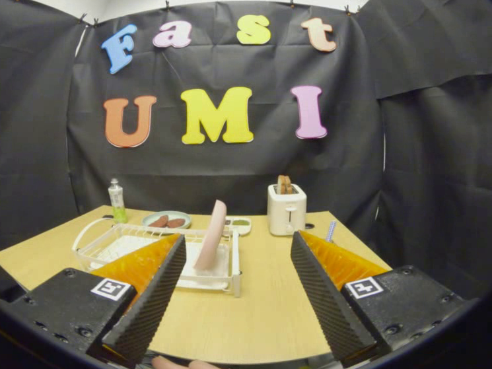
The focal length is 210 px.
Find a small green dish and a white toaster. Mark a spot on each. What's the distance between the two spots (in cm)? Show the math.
Small green dish: pixel (166, 219), depth ~ 79.5 cm
White toaster: pixel (287, 210), depth ~ 67.1 cm
Offset in the image plane ~ 46.6 cm
Depth offset = 79.5 - 67.1 = 12.4 cm
Straight-line distance = sqrt(offset in the image plane**2 + depth offset**2) = sqrt(46.6**2 + 12.4**2) = 48.2 cm
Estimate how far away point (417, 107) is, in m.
0.71
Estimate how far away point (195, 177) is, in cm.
102.9
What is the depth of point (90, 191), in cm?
101.5
